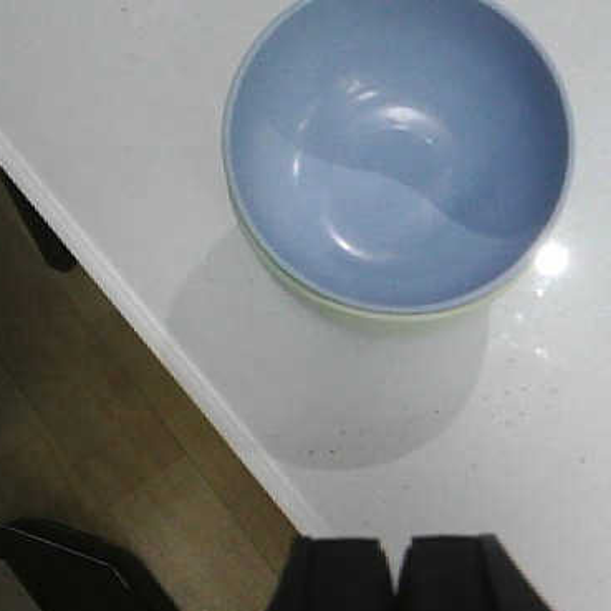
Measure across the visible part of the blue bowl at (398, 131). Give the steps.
True size ≈ 13.2 cm
Edges: (224, 157), (568, 157)
Size in pixels = 568 − 224 = 344 px
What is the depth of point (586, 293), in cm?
37.9
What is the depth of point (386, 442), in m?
0.347
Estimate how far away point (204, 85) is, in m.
0.405
